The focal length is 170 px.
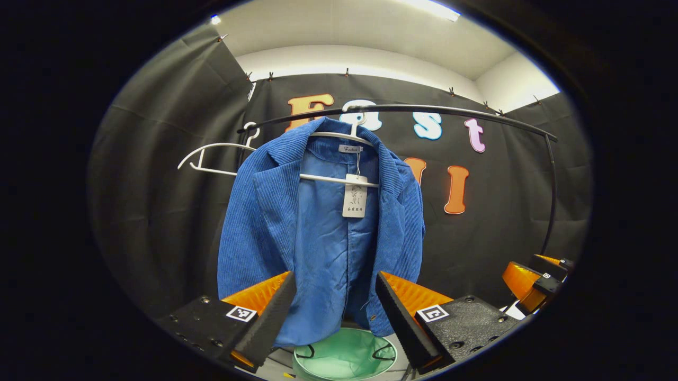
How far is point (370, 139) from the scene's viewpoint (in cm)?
30.9

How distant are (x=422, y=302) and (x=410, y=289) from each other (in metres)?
0.024

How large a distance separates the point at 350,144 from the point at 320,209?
157 millimetres

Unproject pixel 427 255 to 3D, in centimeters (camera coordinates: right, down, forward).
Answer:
(47.8, 38.9, 76.7)

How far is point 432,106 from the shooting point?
0.830 feet

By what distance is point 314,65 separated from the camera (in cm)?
90.9

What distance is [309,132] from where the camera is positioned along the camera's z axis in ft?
0.784

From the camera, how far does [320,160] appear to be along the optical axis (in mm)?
301

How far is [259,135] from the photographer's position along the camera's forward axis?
2.874 feet

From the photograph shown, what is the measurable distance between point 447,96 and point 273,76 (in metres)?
1.235

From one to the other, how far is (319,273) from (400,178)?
287mm

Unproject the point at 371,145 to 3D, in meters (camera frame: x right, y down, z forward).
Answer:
(0.066, -0.106, 0.326)

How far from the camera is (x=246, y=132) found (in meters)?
0.434

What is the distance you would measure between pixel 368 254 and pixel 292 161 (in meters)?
0.279

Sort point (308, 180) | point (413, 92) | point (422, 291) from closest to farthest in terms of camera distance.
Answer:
point (422, 291)
point (308, 180)
point (413, 92)

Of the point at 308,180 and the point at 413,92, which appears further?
the point at 413,92

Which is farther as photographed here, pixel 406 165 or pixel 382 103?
pixel 382 103

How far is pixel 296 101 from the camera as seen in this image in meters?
0.869

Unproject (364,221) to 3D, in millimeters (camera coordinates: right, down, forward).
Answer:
(54, 69, 340)

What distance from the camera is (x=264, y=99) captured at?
2.899ft

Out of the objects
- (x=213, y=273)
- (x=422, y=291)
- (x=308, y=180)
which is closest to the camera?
(x=422, y=291)

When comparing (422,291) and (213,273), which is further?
(213,273)

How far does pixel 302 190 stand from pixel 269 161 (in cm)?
8.0
